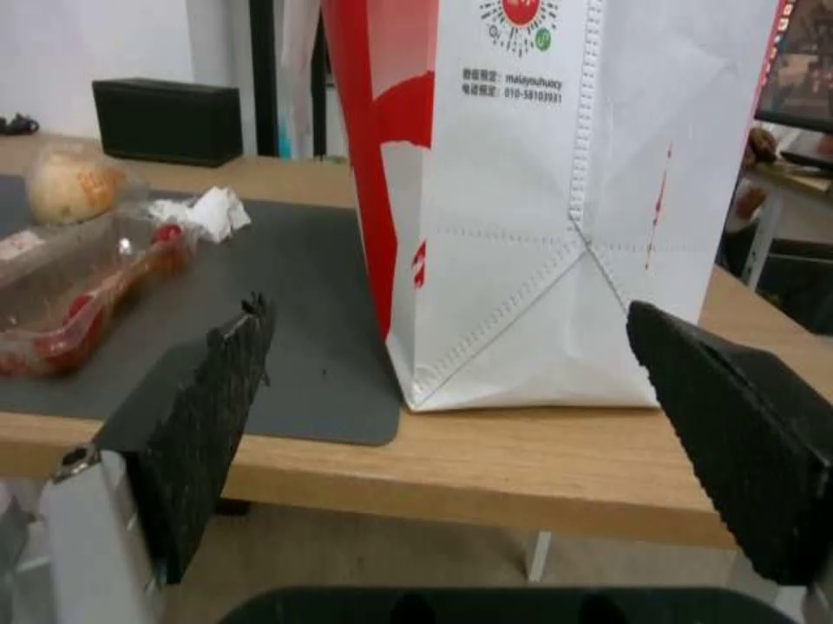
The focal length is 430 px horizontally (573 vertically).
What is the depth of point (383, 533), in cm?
117.2
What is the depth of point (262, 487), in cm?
26.2
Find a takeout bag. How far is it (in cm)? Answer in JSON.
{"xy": [547, 146], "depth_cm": 25.3}
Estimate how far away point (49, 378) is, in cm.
29.4
